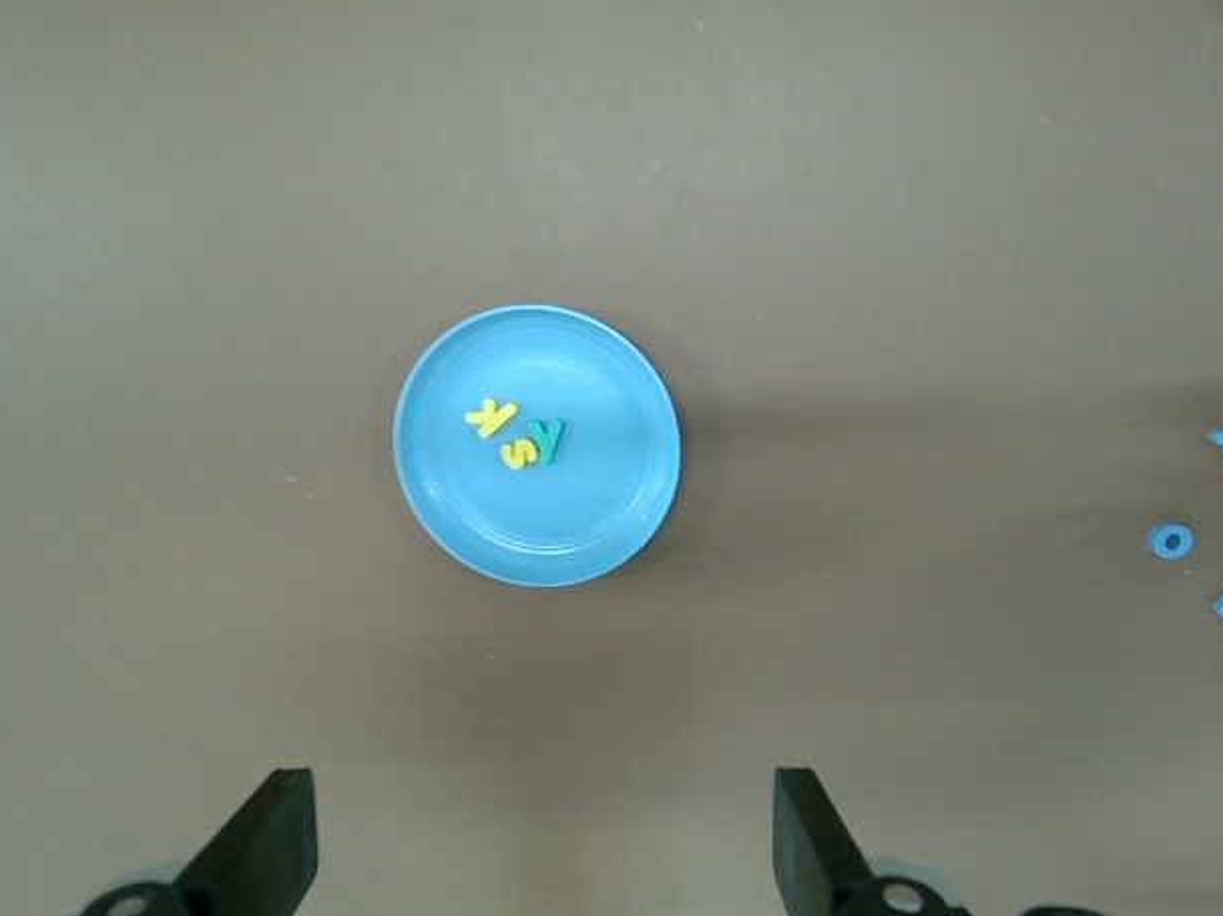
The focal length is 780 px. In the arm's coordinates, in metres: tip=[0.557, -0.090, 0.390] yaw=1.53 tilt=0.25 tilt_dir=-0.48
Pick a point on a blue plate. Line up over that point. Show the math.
Blue plate: at (593, 432)
Going straight down, the gripper lands at: (642, 405)
Gap right in the picture ~ -0.034 m
Gap up in the picture ~ -0.020 m
Picture right, in the arm's axes = (cos(yaw), sin(yaw)) = (cos(1.53), sin(1.53)) = (0.041, 0.999)
Picture up, in the arm's axes = (-sin(yaw), cos(yaw)) = (-0.999, 0.041)
Move = gap right * picture right + gap up * picture up = -0.034 * (0.041, 0.999) + (-0.020) * (-0.999, 0.041) = (0.019, -0.035) m
Target = tip + move = (0.557, -0.090) + (0.019, -0.035) = (0.576, -0.125) m
Length of the move = sqrt(0.019**2 + (-0.035)**2) = 0.040 m
Lined up to begin with (within 0.02 m)? 0.040 >= 0.02, so no
